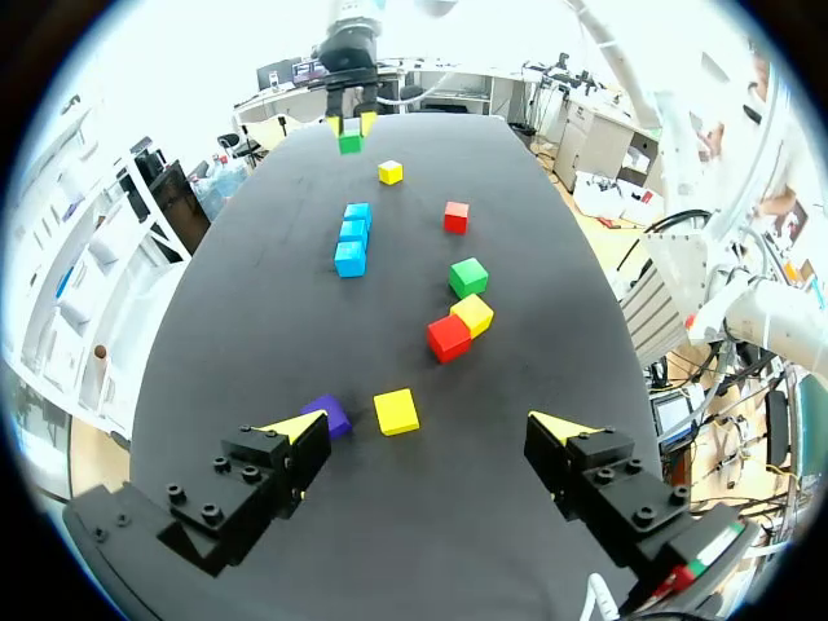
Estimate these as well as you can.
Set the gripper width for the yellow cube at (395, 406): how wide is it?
about 0.029 m
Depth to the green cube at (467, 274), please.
about 0.282 m
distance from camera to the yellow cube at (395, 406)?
about 0.211 m
